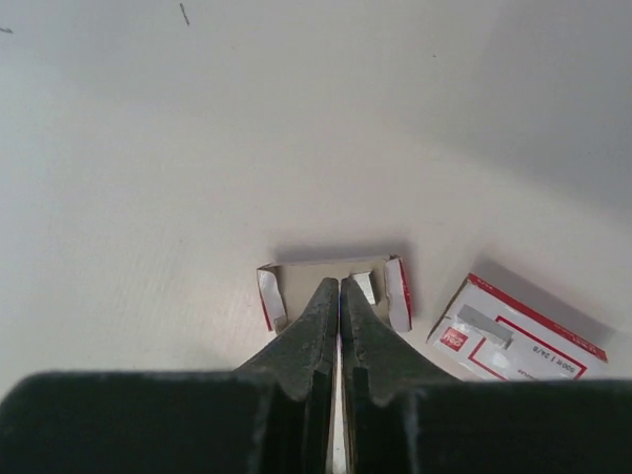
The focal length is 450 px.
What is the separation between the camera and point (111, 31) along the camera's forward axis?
0.877ft

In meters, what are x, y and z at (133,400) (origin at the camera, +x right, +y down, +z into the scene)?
(-0.013, 0.012, 0.034)

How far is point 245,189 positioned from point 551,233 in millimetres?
156

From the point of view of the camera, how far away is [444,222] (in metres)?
0.21

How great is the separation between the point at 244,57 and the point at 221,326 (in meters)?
0.15

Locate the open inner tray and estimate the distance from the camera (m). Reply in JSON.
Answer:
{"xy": [304, 279], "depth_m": 0.242}

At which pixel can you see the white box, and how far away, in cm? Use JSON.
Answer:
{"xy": [535, 350], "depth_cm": 19.1}

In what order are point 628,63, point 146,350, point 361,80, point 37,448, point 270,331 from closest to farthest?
1. point 37,448
2. point 628,63
3. point 361,80
4. point 270,331
5. point 146,350

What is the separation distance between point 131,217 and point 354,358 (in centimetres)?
23.4

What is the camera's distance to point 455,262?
214 millimetres

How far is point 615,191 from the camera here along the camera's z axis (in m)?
0.18

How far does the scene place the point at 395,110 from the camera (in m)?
0.21

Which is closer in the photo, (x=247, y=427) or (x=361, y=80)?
(x=247, y=427)

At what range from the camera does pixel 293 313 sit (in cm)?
24.6

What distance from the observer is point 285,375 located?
0.240 feet

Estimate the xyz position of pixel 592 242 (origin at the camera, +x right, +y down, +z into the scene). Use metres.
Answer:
(0.122, 0.002, 0.191)

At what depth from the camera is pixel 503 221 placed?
20.3 centimetres

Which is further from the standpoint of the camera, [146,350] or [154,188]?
[146,350]

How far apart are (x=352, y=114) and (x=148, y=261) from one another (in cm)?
15.4
